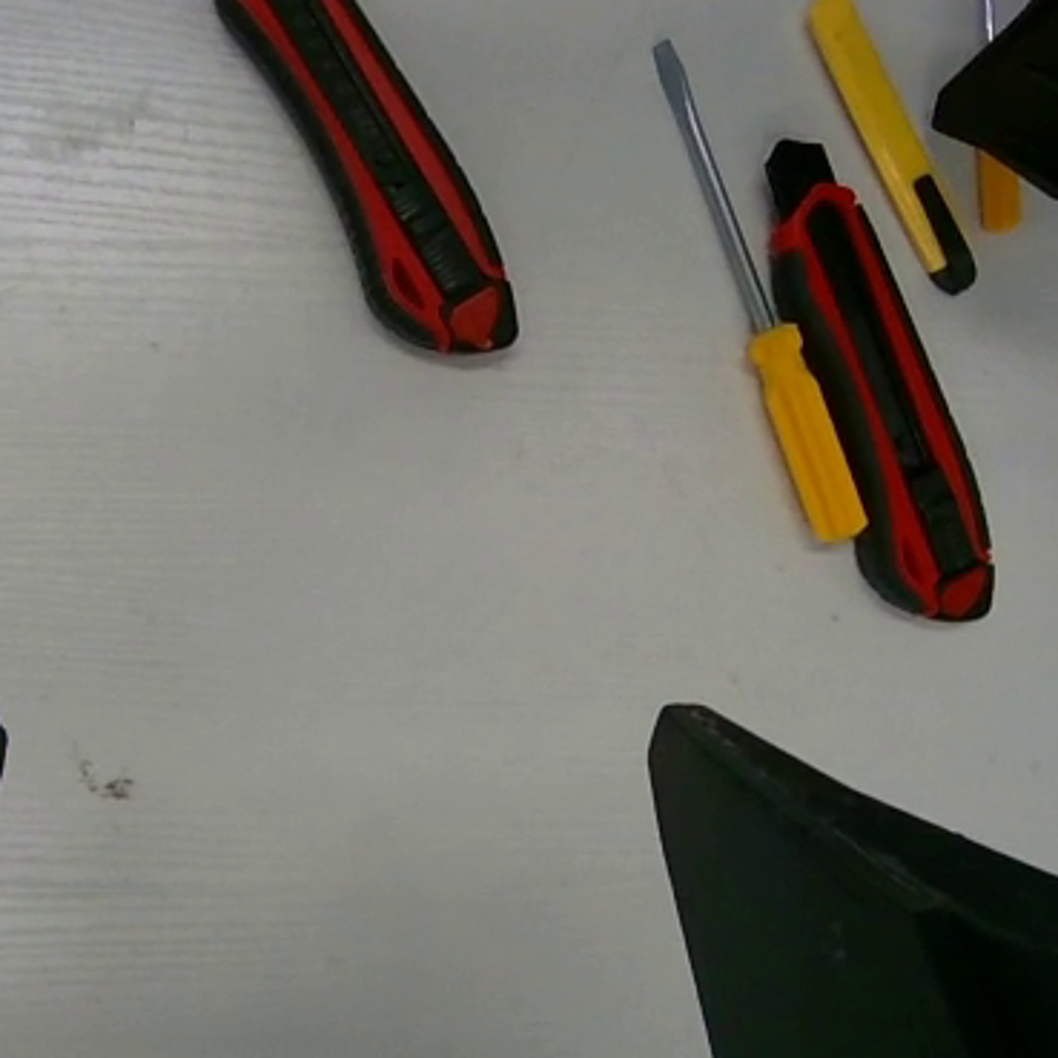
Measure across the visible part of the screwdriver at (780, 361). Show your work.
True size ≈ 16.0 cm
Endpoints: (665, 41), (844, 540)
Size in the image = √((844 − 665)² + (540 − 41)²) = 530 px
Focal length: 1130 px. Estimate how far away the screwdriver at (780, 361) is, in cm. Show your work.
Depth = focal length × true size ÷ size in the image = 1130 × 16.0 ÷ 530 = 34.1 cm
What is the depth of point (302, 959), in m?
0.345
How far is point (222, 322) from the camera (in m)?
0.323
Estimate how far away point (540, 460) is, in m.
0.341
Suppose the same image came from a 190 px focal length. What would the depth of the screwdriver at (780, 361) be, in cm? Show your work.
Depth = focal length × true size ÷ size in the image = 190 × 16.0 ÷ 530 = 5.7 cm
